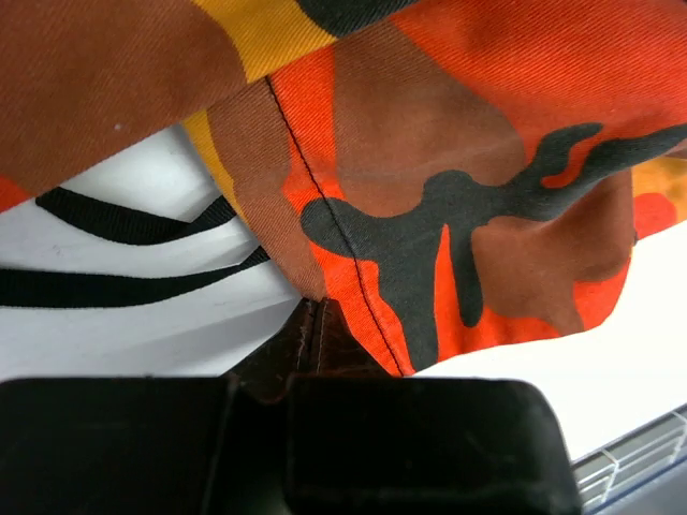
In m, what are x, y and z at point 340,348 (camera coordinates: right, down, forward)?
(0.001, 0.020, 0.097)

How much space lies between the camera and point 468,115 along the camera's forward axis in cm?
12.0

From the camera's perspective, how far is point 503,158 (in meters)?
0.136

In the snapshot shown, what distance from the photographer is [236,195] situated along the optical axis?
11.5 cm

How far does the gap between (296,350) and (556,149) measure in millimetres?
108

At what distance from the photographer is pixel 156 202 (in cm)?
11.3

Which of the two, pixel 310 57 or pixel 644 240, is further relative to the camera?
pixel 644 240

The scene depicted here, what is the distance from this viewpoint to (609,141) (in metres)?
0.137

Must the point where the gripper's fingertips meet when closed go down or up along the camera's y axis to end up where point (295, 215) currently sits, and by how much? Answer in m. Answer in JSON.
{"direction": "up", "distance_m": 0.031}

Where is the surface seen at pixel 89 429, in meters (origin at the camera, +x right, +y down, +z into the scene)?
(-0.019, 0.013, 0.032)

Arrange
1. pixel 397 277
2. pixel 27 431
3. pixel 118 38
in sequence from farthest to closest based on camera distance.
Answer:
pixel 397 277
pixel 118 38
pixel 27 431

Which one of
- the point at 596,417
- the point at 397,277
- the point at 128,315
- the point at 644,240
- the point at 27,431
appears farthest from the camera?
the point at 596,417

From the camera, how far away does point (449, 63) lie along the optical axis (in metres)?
0.108

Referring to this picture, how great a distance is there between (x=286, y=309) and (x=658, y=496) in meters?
0.527

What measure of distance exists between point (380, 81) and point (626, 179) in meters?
0.108

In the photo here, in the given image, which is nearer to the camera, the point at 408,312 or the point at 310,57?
the point at 310,57

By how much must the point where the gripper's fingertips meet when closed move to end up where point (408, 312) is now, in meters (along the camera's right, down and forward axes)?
(0.033, 0.002, 0.009)

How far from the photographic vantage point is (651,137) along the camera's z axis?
135mm

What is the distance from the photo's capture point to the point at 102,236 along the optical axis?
0.112 m

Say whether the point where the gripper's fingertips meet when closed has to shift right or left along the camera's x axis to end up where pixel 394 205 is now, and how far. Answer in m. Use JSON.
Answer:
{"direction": "right", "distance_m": 0.024}

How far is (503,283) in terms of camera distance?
166 millimetres

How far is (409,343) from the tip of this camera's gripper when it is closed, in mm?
41

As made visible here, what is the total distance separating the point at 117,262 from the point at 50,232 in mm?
17

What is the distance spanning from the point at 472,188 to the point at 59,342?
5.37 inches

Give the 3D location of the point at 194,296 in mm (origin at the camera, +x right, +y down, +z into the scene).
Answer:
(-44, 11, 131)

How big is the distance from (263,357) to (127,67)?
66 millimetres

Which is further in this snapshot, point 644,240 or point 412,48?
point 644,240
